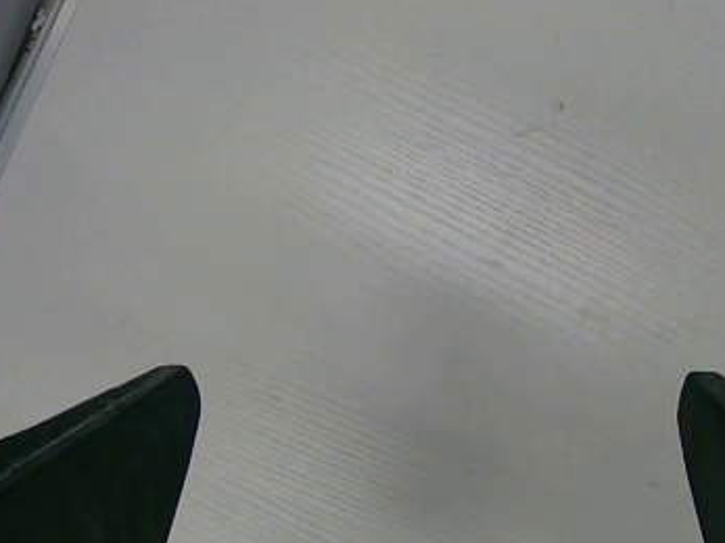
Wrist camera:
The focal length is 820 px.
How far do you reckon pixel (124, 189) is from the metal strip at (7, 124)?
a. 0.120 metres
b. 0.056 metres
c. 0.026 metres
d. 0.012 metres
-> b.
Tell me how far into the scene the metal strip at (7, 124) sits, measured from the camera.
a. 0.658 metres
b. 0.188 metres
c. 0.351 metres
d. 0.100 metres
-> c.
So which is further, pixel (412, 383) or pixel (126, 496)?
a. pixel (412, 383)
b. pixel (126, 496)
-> a.
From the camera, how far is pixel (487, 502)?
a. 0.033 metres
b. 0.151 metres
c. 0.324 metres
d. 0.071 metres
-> c.
